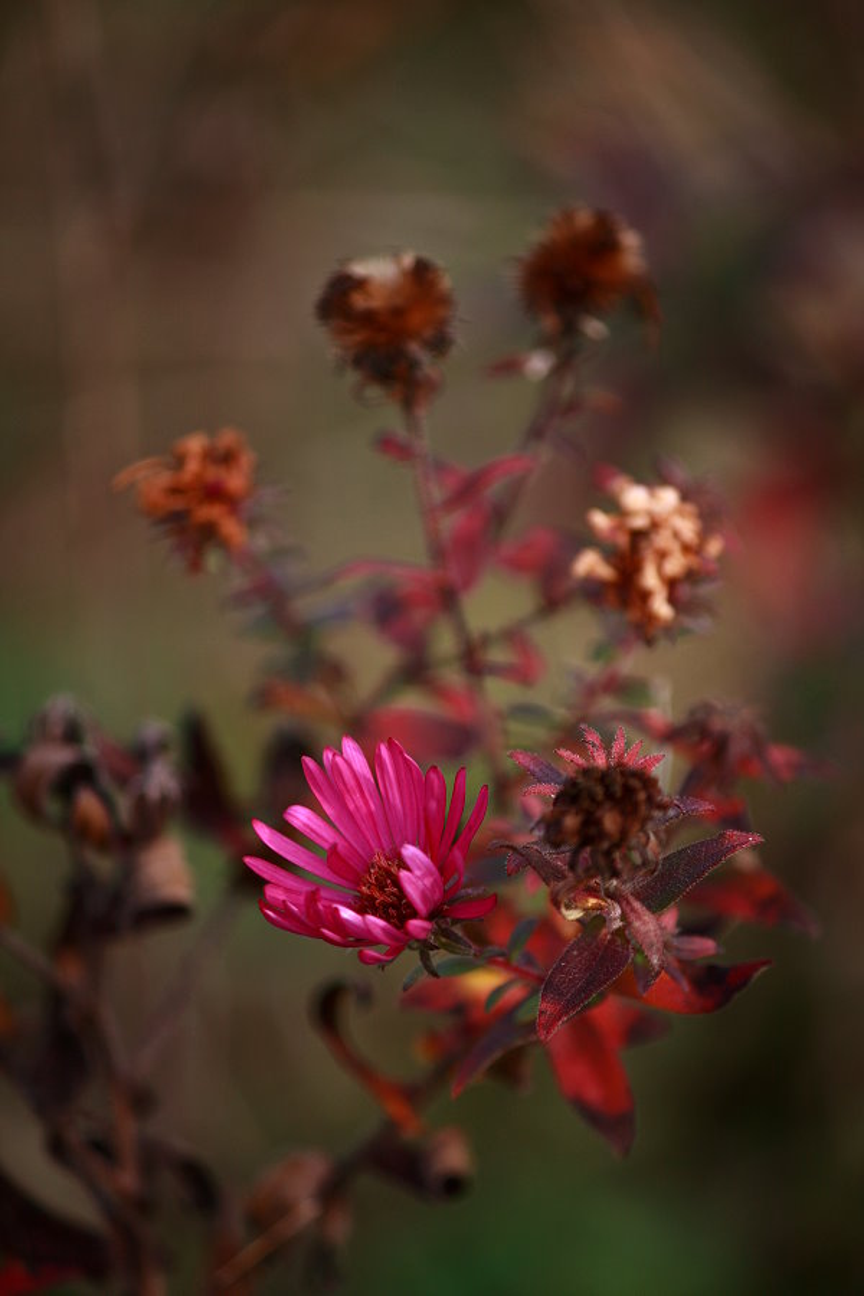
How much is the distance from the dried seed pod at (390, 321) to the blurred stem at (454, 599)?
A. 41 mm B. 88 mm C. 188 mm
A
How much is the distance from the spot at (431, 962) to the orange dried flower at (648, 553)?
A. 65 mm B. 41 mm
A
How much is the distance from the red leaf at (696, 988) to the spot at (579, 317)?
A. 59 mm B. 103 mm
B
